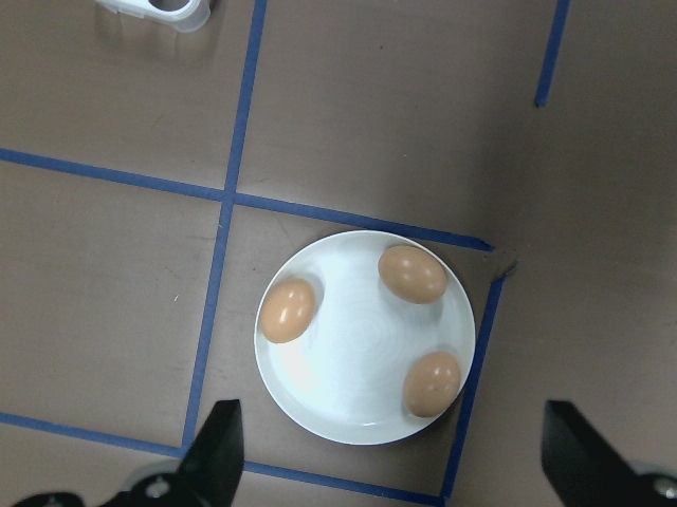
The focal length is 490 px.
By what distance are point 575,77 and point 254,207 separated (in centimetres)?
30.5

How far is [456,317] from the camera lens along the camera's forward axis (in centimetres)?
44.3

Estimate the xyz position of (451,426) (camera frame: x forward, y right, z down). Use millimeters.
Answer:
(469, 104, 166)

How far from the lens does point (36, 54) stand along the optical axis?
431 mm

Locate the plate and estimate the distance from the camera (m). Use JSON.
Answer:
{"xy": [353, 359], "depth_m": 0.456}

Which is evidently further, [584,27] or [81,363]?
[81,363]

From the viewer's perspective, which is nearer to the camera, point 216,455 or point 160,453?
point 216,455

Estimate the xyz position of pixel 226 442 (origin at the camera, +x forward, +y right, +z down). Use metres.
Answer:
(0.126, -0.030, 0.049)

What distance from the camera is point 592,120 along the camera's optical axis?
0.429 meters

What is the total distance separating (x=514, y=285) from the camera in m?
0.451

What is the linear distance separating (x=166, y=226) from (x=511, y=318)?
0.330 metres

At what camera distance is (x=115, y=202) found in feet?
1.469

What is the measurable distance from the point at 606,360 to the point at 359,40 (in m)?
0.370

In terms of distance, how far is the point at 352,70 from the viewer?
1.403 feet

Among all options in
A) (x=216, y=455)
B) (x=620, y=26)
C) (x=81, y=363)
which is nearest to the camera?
(x=216, y=455)

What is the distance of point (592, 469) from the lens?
0.357 feet

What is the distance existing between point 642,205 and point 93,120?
1.634ft

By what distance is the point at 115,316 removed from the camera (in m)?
0.462
